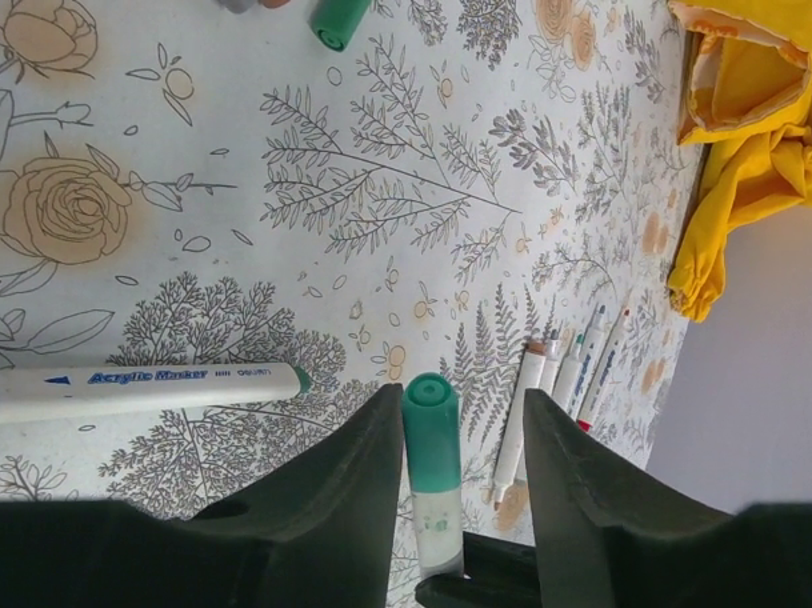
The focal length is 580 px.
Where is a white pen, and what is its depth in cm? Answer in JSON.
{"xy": [619, 336], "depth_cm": 48.8}
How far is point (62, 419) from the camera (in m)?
0.150
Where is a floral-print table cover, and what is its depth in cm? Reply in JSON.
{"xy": [211, 192], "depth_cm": 16.8}
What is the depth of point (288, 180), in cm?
18.9
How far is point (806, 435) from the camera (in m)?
0.687
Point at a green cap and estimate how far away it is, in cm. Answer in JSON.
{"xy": [431, 403], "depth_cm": 12.4}
